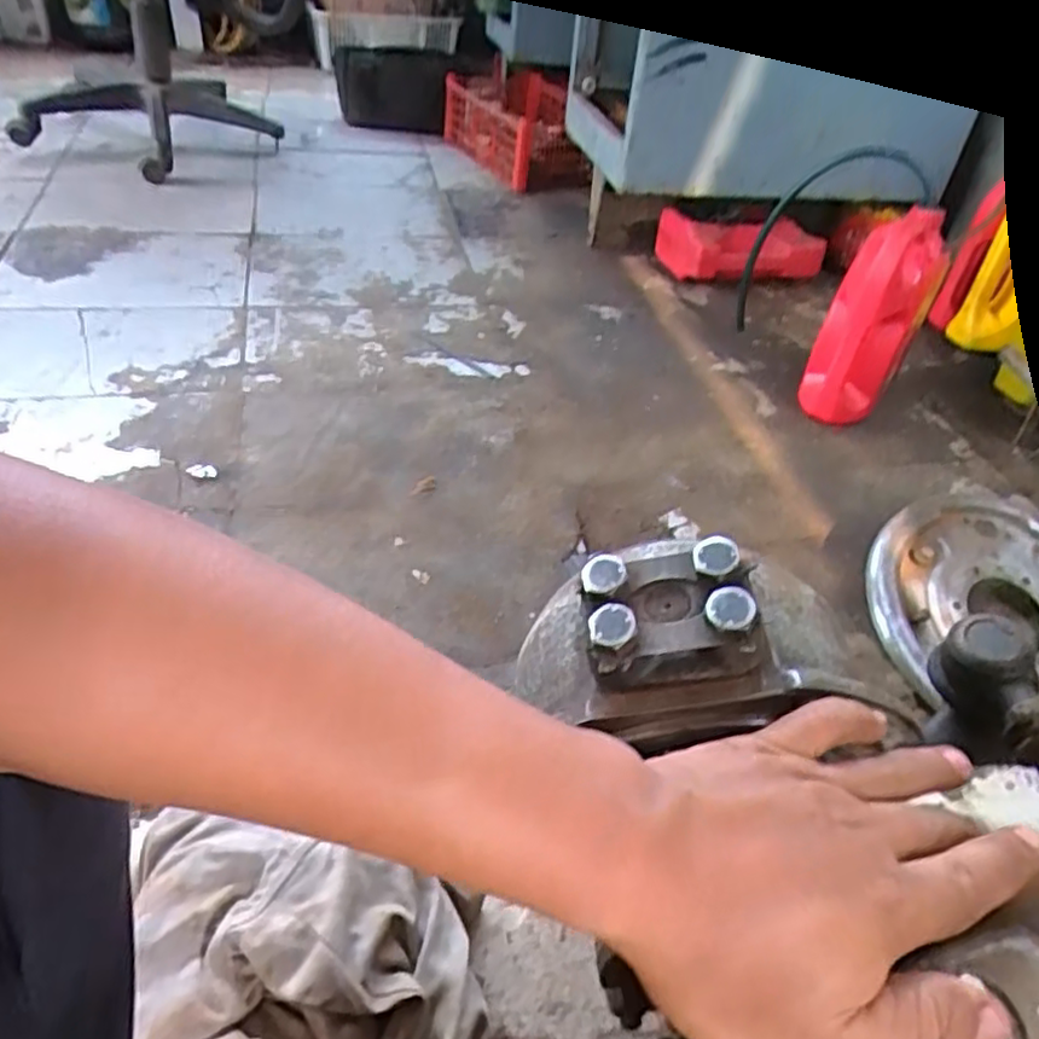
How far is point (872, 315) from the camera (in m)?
0.961
